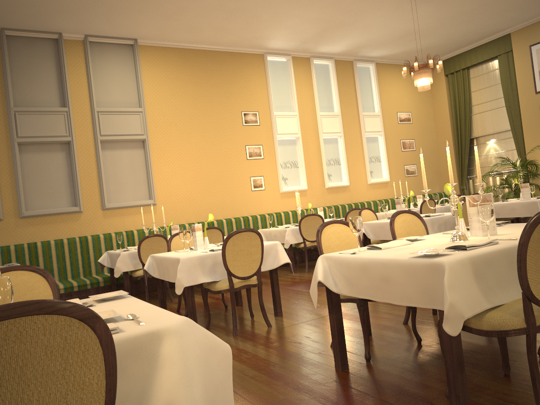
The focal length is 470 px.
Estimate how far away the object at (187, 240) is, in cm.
469.9
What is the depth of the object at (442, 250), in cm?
254.7
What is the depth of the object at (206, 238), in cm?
503.1
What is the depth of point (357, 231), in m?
2.980
